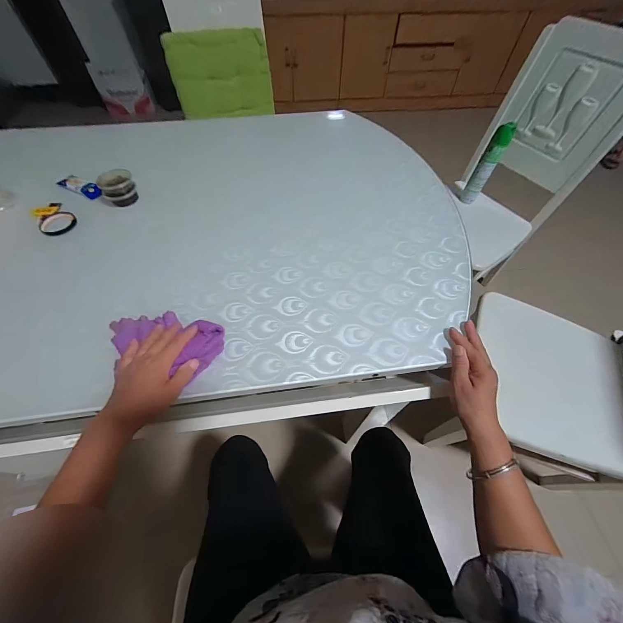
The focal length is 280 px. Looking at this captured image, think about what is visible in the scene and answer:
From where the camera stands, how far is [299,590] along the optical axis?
334 millimetres

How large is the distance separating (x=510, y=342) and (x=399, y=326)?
0.582 metres

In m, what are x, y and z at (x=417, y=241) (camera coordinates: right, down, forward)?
(0.212, -0.140, 0.563)

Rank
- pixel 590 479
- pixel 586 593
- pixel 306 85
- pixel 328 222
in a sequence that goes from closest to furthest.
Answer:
pixel 586 593
pixel 328 222
pixel 590 479
pixel 306 85

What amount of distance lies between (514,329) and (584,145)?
0.674 m

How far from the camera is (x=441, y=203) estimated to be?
617 mm

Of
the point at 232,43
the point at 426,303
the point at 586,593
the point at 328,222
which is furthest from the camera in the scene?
the point at 232,43

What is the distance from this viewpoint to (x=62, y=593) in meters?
0.355

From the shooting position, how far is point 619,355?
0.773 meters

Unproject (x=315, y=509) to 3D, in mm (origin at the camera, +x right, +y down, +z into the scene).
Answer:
(15, 683, 973)

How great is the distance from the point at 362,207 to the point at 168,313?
1.470ft

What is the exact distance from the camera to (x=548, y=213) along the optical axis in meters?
1.066

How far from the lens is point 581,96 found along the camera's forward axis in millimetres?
895

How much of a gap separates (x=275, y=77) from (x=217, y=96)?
1402 mm

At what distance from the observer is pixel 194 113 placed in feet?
4.159

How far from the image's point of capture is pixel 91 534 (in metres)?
0.412

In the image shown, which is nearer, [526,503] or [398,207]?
[526,503]

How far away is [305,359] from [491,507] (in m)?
0.301

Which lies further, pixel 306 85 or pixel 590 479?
pixel 306 85

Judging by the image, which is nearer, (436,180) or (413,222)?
(413,222)

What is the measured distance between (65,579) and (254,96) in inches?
63.59

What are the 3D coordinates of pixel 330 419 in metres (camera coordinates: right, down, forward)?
(0.073, 0.408, 1.067)

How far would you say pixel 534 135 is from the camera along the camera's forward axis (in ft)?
3.311
